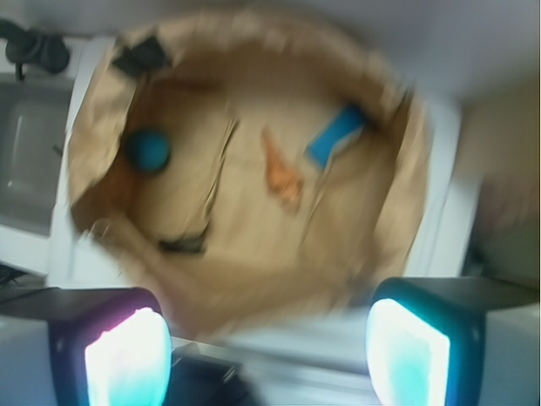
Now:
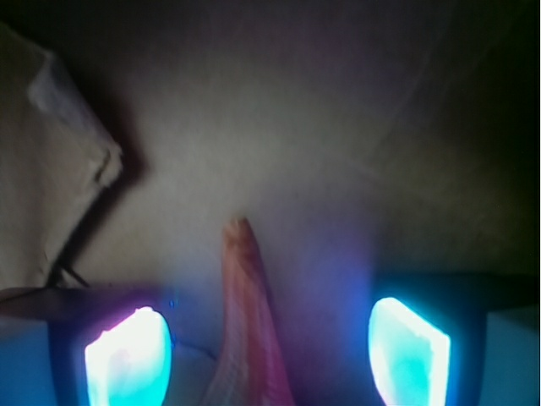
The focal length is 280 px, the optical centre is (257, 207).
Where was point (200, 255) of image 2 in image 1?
[255, 140]
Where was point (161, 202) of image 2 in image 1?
[243, 130]
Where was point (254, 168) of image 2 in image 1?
[263, 118]
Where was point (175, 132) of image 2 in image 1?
[243, 114]
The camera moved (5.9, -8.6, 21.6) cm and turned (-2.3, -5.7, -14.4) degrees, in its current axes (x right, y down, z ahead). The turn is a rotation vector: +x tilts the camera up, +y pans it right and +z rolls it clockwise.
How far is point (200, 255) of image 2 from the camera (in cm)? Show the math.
Match in image 1: (255, 140)
Lens distortion: small
With the camera's turn undone = (255, 140) rotated by (2.3, 5.7, 14.4) degrees = (301, 133)
Disparity in y = 133 - 255 = -122 px
Pixels from centre = 133 - 207 = -74 px
Depth = (focal length * move down - pixels from centre * move ahead) / disparity = (280 * (-8.6) - (-74) * 21.6) / (-122) = (-2408 - (-1598.4)) / (-122) = -809.6 / (-122) = 6.6 cm
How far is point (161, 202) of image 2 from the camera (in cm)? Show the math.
Match in image 1: (243, 130)
Lens distortion: small
With the camera's turn undone = (243, 130) rotated by (2.3, 5.7, 14.4) degrees = (292, 120)
Disparity in x = 292 - 161 = 131 px
Pixels from centre = 292 - 257 = 35 px
Depth = (focal length * move right - pixels from centre * move ahead) / disparity = (280 * 5.9 - 35 * 21.6) / 131 = (1652 - 756) / 131 = 896 / 131 = 6.8 cm
